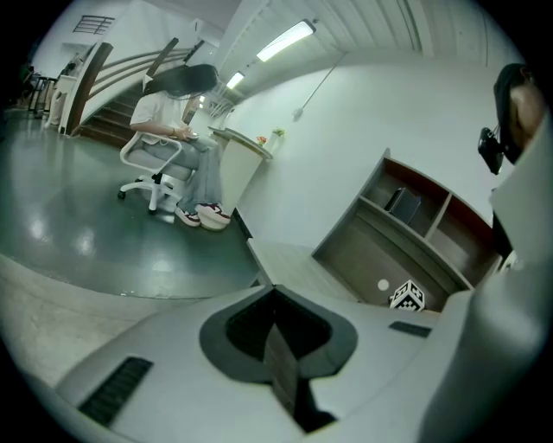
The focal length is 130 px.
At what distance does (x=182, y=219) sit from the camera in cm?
88.2

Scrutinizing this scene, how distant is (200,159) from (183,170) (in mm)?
130

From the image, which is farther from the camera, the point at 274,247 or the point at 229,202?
the point at 229,202

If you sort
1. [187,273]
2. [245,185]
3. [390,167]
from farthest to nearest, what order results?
1. [245,185]
2. [187,273]
3. [390,167]

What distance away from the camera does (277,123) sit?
1.315 meters

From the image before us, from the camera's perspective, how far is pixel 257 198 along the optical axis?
1.237 meters

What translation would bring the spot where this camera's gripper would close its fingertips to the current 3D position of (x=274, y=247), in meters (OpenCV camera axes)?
(-0.011, 0.038, 0.335)

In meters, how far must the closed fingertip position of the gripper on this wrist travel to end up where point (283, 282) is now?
0.229

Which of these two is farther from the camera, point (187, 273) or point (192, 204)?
point (192, 204)

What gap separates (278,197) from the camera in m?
1.033

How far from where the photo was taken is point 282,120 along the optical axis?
1.256m

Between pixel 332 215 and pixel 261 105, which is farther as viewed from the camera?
pixel 261 105

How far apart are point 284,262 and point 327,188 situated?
56.8 cm

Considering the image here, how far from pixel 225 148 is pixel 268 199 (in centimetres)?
52.8

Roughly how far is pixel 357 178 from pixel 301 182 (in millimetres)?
383

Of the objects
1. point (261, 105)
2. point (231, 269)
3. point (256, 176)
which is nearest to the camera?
point (231, 269)

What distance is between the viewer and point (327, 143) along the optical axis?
80.9 centimetres

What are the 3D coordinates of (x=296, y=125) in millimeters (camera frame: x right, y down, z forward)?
(206, -918, 1079)

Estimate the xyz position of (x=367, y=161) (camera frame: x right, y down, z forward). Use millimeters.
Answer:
(518, -338, 604)

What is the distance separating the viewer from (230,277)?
29.19 inches

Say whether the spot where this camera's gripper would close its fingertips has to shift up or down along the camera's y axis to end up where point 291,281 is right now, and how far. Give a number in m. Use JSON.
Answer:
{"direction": "down", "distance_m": 0.111}

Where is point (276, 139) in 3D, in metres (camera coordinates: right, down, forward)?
(0.008, -0.817, 1.178)

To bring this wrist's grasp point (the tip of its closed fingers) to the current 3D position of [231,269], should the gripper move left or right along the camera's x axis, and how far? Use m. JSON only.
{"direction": "left", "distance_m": 0.296}

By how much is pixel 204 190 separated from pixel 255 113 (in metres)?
2.036

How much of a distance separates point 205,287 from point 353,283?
2.419ft

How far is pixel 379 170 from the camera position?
459 mm

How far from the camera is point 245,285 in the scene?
75.5cm
